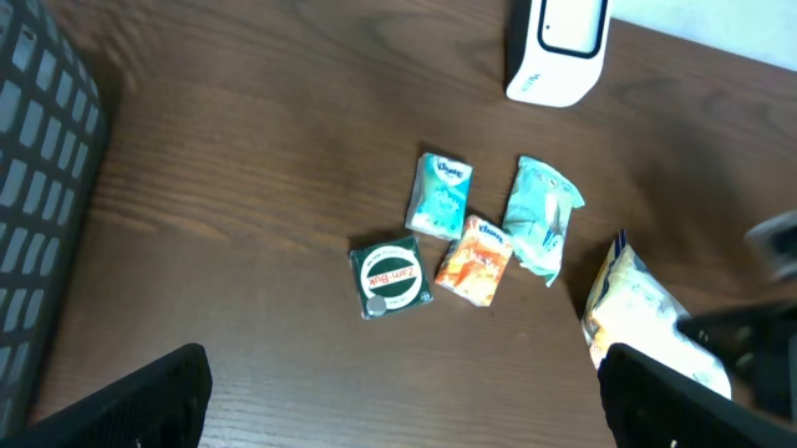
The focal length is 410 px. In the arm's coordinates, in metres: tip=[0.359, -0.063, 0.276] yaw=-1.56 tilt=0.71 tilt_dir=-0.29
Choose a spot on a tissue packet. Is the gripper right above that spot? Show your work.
Tissue packet: at (543, 199)
Where the gripper would land: (323, 328)
Offset right in the image ≈ 0.206 m
Offset up in the image ≈ 0.125 m
Image right, in the arm's axes = (cos(yaw), sin(yaw)) = (cos(-1.56), sin(-1.56)) = (0.011, -1.000)
Image up, in the arm's axes = (-sin(yaw), cos(yaw)) = (1.000, 0.011)
Move = offset right · image right + offset up · image up = 0.206 · (0.011, -1.000) + 0.125 · (1.000, 0.011) = (0.127, -0.205) m
New position = tip + move = (0.359, -0.063) + (0.127, -0.205) = (0.486, -0.268) m
Length of the move = √(0.127² + (-0.205)²) = 0.241 m
Lined up (within 0.02 m)? 0.241 ≥ 0.02, so no
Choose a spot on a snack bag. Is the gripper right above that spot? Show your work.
Snack bag: at (480, 254)
Where the gripper would land: (323, 328)
Offset right in the image ≈ 0.139 m
Offset up in the image ≈ 0.069 m
Image right, in the arm's axes = (cos(yaw), sin(yaw)) = (cos(-1.56), sin(-1.56)) = (0.011, -1.000)
Image up, in the arm's axes = (-sin(yaw), cos(yaw)) = (1.000, 0.011)
Move = offset right · image right + offset up · image up = 0.139 · (0.011, -1.000) + 0.069 · (1.000, 0.011) = (0.071, -0.138) m
New position = tip + move = (0.359, -0.063) + (0.071, -0.138) = (0.430, -0.201) m
Length of the move = √(0.071² + (-0.138)²) = 0.155 m
Lined up (within 0.02 m)? 0.155 ≥ 0.02, so no
